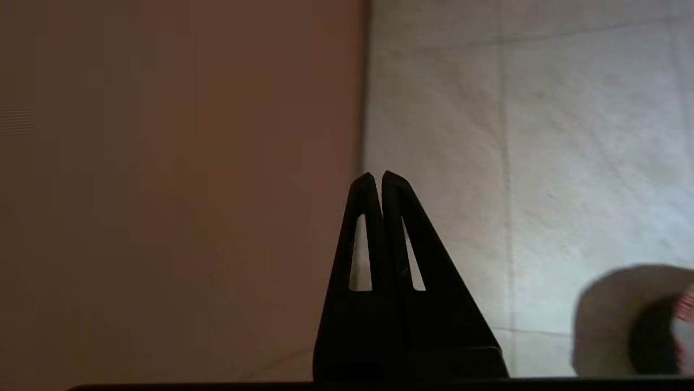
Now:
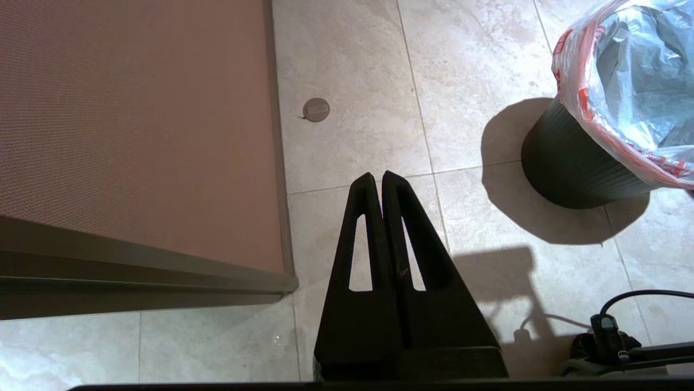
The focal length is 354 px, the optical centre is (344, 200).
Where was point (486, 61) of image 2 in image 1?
[603, 203]
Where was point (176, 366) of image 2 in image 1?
out of view
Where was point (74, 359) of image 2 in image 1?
out of view
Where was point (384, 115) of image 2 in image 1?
[467, 250]
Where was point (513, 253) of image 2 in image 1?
out of view
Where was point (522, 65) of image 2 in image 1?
[654, 215]
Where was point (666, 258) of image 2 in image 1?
out of view
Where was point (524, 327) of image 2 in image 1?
out of view
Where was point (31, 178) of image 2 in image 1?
out of view
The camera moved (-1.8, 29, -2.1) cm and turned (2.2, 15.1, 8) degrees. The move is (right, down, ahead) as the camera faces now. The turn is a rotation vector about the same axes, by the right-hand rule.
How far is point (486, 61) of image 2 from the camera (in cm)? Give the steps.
In image 1: (603, 203)
Lens distortion: small
With the camera's turn undone = (603, 203) rotated by (-2.2, -15.1, -8) degrees = (480, 190)
Shift in y = 190 - 61 = 129 px
Pixels from centre = 190 - 200 = -10 px
Depth = (focal length · move down - pixels from centre · move ahead) / shift = (354 · 29 - (-10) · (-2.1)) / 129 = (10266 - 21) / 129 = 10245 / 129 = 79.4 cm
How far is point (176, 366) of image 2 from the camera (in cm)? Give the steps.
In image 1: out of view, so can't triangulate
Depth ≈ 64.1 cm
